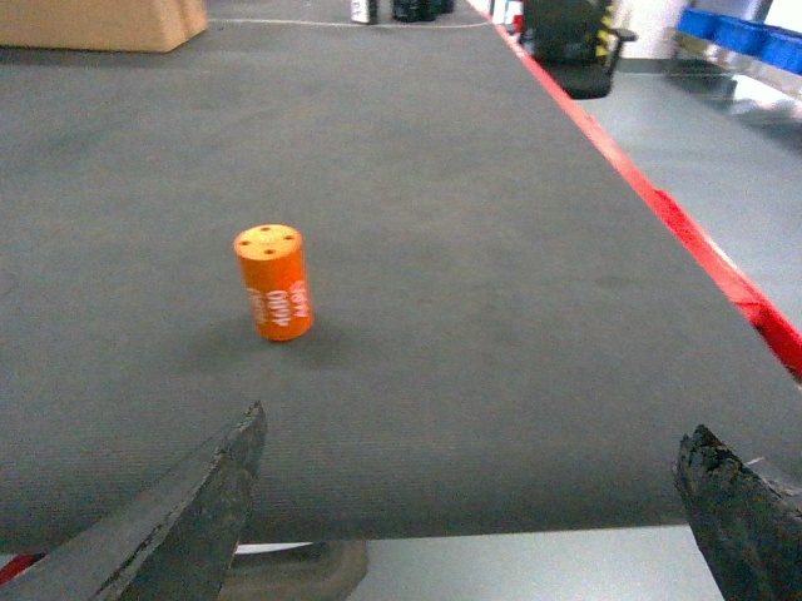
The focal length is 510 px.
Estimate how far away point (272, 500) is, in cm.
31.1
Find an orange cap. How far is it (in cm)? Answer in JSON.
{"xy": [268, 249], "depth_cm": 35.0}
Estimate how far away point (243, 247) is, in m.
0.352
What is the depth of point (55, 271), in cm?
45.7
